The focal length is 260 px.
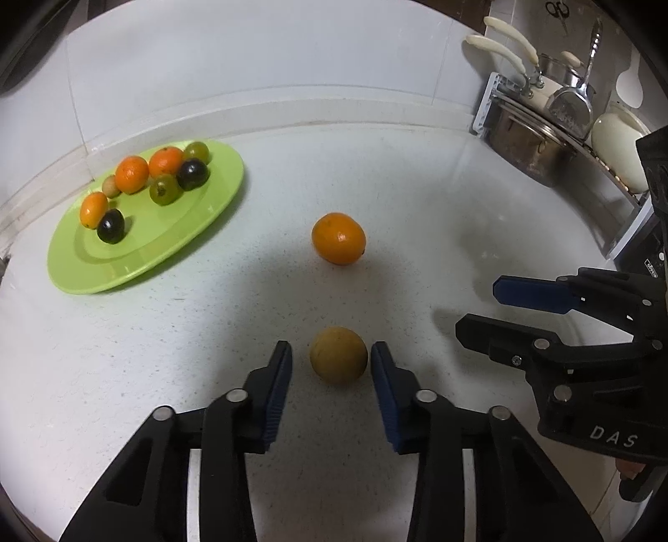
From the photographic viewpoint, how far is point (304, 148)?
27.3cm

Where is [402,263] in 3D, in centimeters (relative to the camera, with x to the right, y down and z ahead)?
(5.0, -1.4, 17.7)

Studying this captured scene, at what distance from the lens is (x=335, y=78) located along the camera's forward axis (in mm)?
289

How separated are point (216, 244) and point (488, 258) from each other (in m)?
0.221

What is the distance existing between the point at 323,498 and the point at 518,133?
0.565m

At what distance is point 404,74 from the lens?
0.308 meters

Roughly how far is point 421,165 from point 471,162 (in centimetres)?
12.2

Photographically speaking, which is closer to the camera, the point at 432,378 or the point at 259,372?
the point at 259,372

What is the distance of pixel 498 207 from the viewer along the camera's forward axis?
25.2 cm

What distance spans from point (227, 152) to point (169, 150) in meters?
0.061

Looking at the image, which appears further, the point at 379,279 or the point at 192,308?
the point at 379,279

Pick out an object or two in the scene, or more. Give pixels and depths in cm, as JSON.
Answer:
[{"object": "white desk", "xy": [166, 355], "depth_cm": 11.9}, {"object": "green plate", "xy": [138, 249], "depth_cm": 15.1}, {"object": "orange", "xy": [338, 238], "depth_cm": 15.1}, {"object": "yellow fruit", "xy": [338, 355], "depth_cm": 11.1}]

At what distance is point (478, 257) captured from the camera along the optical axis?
7.55 inches

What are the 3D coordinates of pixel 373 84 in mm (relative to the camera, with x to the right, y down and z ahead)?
(67, -315, 314)

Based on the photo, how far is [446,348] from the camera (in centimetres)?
14.0

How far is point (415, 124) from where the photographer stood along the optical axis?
38.7cm

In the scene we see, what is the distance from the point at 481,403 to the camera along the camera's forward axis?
0.119m

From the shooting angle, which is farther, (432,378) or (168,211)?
(168,211)
